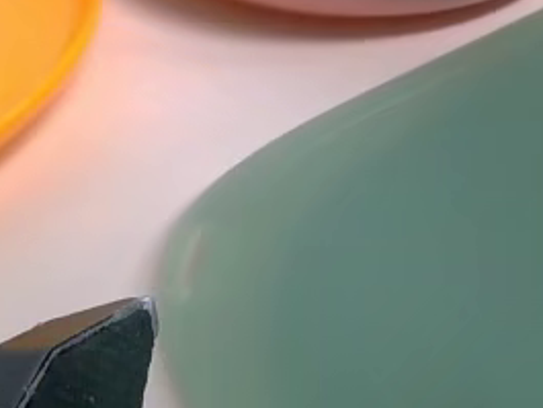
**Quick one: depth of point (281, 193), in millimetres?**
211 mm.

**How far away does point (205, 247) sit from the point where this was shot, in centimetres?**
20.0 cm.

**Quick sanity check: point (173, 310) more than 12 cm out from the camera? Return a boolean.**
True

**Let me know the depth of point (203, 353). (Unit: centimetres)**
17.5 cm.

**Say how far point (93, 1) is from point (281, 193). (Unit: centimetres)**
9.9 cm.

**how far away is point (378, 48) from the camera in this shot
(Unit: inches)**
10.3 in.

